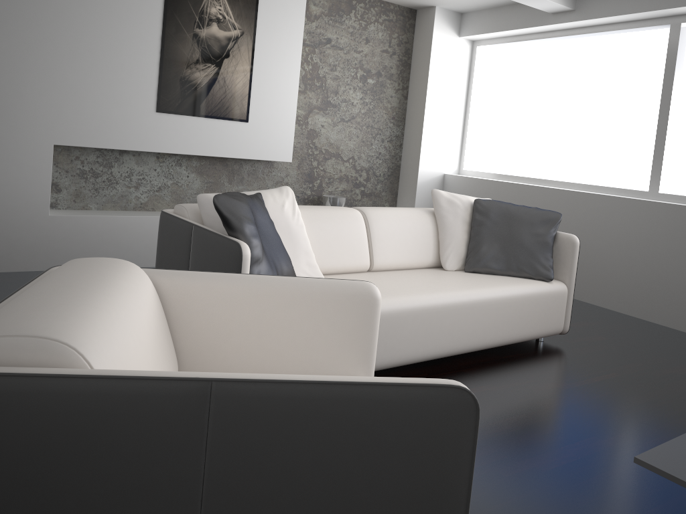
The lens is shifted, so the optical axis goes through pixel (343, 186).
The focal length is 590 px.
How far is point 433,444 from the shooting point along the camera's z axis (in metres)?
1.01

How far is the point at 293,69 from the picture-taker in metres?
4.97

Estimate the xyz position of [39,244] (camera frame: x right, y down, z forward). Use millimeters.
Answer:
(-2069, 398, 4025)

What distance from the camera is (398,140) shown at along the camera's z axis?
605 cm

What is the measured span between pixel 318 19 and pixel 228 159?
1.54m

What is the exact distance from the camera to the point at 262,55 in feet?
15.7

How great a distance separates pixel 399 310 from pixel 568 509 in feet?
3.42

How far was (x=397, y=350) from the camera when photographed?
2678 mm

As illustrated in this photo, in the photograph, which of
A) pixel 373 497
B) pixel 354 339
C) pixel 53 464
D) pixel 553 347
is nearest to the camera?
pixel 53 464

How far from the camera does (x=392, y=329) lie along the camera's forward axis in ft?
8.67

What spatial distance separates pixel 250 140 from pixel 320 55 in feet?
3.81

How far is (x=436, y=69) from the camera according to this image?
5.86 metres

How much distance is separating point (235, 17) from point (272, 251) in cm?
271

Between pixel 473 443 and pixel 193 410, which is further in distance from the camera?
pixel 473 443

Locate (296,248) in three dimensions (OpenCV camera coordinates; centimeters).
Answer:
(-23, 30, 288)

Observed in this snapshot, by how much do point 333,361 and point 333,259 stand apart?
56.2 inches

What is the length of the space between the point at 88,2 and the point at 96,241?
1670mm

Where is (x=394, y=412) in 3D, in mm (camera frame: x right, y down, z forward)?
(86, 382, 994)

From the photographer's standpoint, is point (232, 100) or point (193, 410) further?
point (232, 100)

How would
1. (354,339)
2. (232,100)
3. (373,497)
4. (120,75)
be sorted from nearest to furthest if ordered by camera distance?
(373,497)
(354,339)
(120,75)
(232,100)

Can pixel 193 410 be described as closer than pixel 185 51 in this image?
Yes

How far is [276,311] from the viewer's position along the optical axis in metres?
1.66

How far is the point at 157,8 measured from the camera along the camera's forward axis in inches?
169
